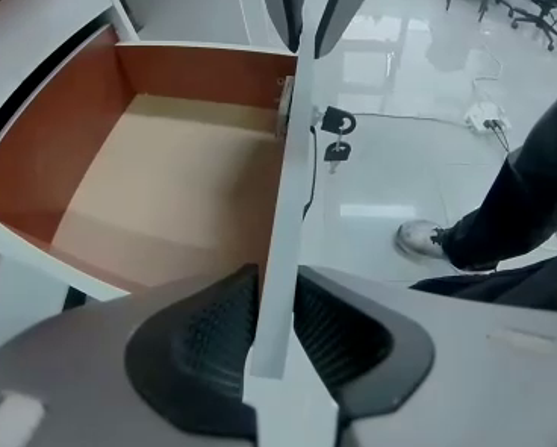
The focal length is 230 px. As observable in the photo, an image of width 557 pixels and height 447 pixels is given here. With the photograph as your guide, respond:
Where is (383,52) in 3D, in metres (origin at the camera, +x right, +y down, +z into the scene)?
(0.600, -0.897, 0.945)

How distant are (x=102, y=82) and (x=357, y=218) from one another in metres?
0.703

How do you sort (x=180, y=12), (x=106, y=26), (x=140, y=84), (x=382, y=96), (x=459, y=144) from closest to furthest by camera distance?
1. (x=106, y=26)
2. (x=140, y=84)
3. (x=180, y=12)
4. (x=459, y=144)
5. (x=382, y=96)

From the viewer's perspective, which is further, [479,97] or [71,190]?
[479,97]

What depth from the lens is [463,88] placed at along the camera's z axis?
2.658 ft

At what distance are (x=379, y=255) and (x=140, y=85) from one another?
0.707 m

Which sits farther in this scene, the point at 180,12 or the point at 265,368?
the point at 180,12

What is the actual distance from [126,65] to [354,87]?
37.22 inches

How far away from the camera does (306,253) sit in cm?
67.7

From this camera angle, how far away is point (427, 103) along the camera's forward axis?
2.629 feet

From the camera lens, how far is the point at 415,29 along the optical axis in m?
1.003

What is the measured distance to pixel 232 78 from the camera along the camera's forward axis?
260 mm

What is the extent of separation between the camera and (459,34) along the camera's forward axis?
0.962 m

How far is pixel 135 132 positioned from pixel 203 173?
134 mm

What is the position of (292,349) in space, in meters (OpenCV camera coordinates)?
(0.038, 0.329, 0.591)

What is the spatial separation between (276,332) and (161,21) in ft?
3.136

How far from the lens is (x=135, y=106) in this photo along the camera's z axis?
29.1 centimetres

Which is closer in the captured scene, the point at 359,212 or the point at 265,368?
the point at 265,368

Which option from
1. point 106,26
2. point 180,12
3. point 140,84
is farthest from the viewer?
point 180,12

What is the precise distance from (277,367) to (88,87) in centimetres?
35.2

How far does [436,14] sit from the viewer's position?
3.469 ft

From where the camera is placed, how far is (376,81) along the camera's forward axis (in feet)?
2.869

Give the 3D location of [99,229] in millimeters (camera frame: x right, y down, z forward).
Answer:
(-215, 19, 238)
